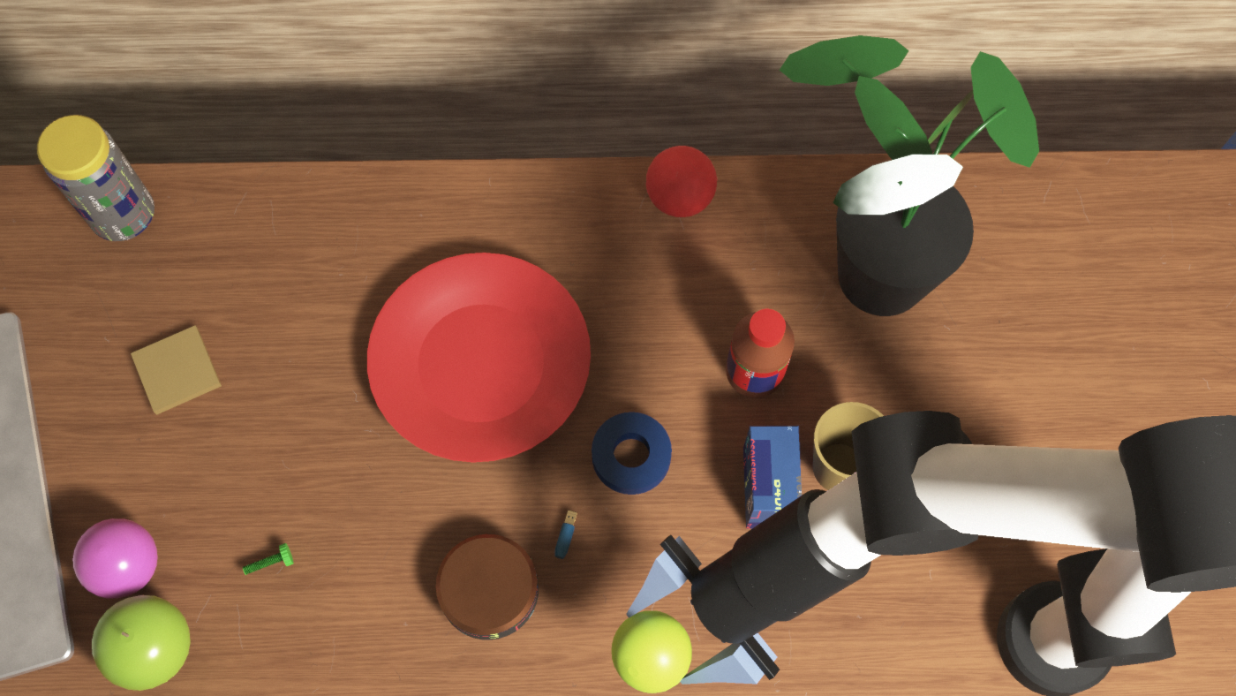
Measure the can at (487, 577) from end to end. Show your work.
Physical size ≈ 8.7 cm
Edges: (487, 534), (487, 639)
Apparent size = 639 - 534 = 105 px
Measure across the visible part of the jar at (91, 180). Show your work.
Physical size ≈ 6.1 cm
Edges: (68, 199), (123, 155)
Apparent size = sqrt((123 - 68)^2 + (199 - 155)^2) = 70 px
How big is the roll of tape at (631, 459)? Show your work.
Physical size ≈ 7.4 cm
Edges: (631, 412), (631, 494)
Apparent size = 494 - 412 = 82 px
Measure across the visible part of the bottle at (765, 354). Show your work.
Physical size ≈ 5.1 cm
Edges: (730, 345), (788, 360)
Apparent size = sqrt((788 - 730)^2 + (360 - 345)^2) = 60 px
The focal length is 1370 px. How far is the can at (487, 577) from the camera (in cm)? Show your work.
Distance from the camera = focal length * physical size / apparent size = 1370 * 8.7 / 105 = 113.5 cm
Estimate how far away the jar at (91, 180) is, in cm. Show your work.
Distance from the camera = focal length * physical size / apparent size = 1370 * 6.1 / 70 = 119.4 cm
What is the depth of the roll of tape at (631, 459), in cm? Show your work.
Distance from the camera = focal length * physical size / apparent size = 1370 * 7.4 / 82 = 123.6 cm
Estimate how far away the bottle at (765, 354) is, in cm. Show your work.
Distance from the camera = focal length * physical size / apparent size = 1370 * 5.1 / 60 = 116.4 cm
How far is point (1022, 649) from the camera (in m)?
1.125
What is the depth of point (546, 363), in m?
1.245
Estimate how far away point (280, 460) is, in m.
1.217
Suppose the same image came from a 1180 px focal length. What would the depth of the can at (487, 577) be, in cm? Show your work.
Distance from the camera = focal length * physical size / apparent size = 1180 * 8.7 / 105 = 97.8 cm
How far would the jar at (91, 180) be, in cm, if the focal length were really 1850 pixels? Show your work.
Distance from the camera = focal length * physical size / apparent size = 1850 * 6.1 / 70 = 161.2 cm
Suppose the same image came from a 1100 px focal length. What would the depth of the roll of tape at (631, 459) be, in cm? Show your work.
Distance from the camera = focal length * physical size / apparent size = 1100 * 7.4 / 82 = 99.3 cm
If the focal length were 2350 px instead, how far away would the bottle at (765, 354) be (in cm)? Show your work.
Distance from the camera = focal length * physical size / apparent size = 2350 * 5.1 / 60 = 199.8 cm
